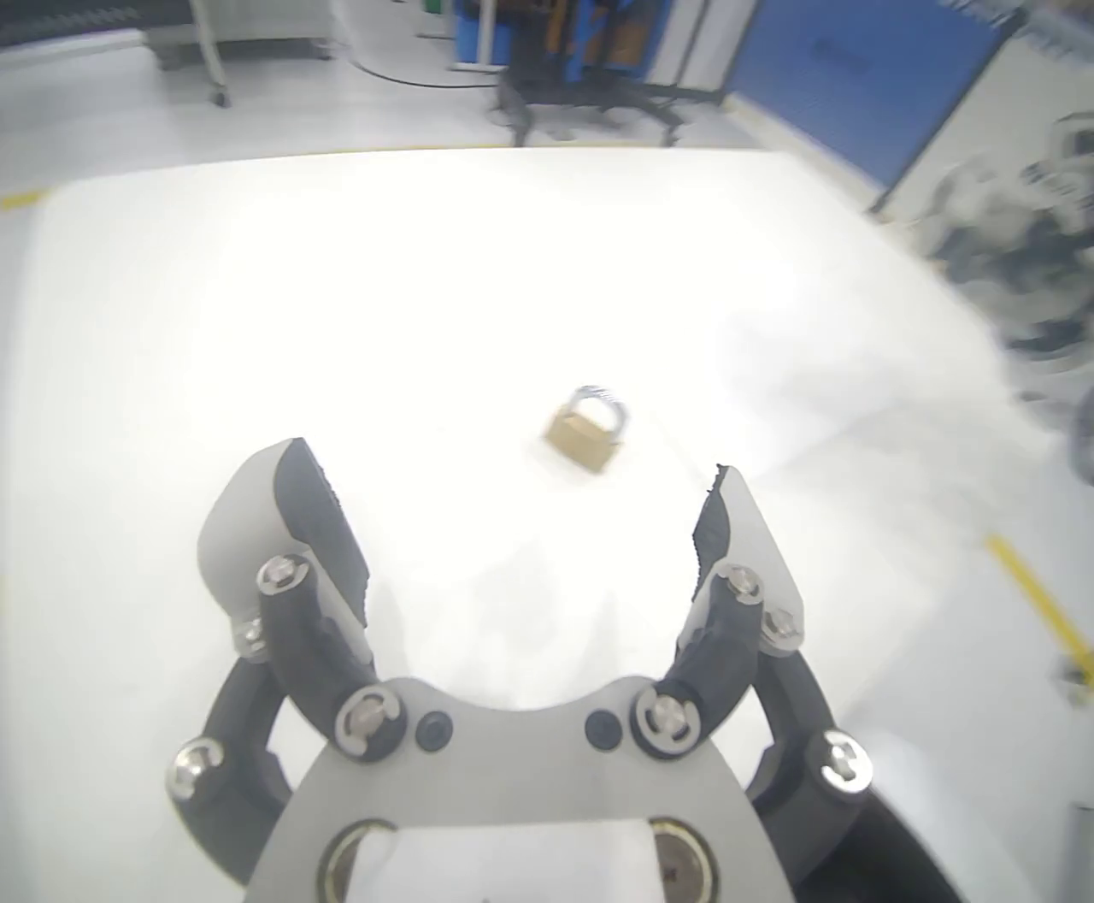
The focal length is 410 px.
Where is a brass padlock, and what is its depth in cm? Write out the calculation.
Location: (583, 438)
Edge pixels: (560, 406), (619, 445)
Span in pixels = √((619 - 560)² + (445 - 406)²) = 71 px
Actual span ≈ 4.2 cm
Depth = focal length × actual span / span in pixels = 410 × 4.2 / 71 = 24.3 cm
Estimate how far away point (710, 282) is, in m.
0.40
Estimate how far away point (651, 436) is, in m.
0.29
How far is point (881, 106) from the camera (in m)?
2.16
